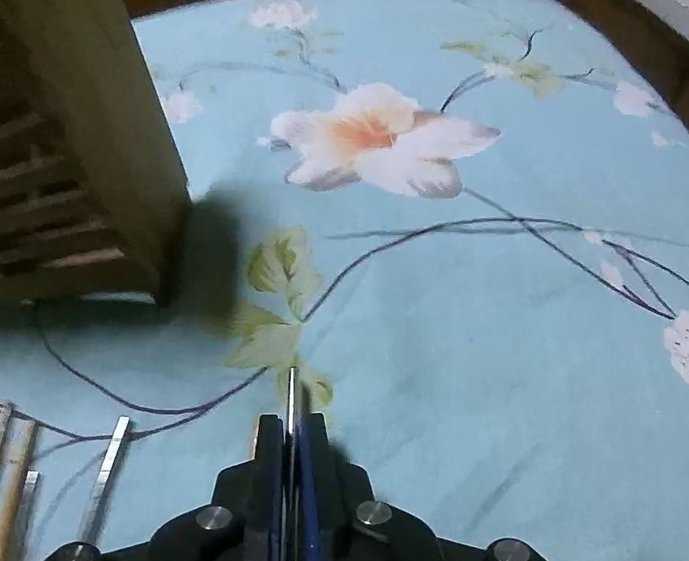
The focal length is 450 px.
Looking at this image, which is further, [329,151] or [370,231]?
[329,151]

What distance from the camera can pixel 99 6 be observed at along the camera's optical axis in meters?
0.11

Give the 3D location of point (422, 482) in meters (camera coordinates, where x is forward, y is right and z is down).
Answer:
(0.116, 0.023, 0.055)

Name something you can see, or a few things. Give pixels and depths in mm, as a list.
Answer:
- slender metal chopstick (290, 395): 132 mm

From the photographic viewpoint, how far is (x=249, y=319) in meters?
0.15

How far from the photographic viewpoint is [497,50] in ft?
0.87

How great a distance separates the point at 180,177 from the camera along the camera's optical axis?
18.6cm

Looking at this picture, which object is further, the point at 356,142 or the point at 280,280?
the point at 356,142

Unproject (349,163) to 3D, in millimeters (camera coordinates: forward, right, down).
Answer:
(199, 3, -53)

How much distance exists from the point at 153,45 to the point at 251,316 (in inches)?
12.45

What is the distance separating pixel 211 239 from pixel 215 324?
0.138 feet

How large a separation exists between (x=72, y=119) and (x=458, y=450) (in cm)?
14.5

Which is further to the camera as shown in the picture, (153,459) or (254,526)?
(153,459)

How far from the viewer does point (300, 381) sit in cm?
13.8

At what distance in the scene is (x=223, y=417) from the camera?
13.3 centimetres

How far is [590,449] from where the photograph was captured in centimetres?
11.5

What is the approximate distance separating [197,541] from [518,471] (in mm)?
91

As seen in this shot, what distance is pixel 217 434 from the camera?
0.13 m
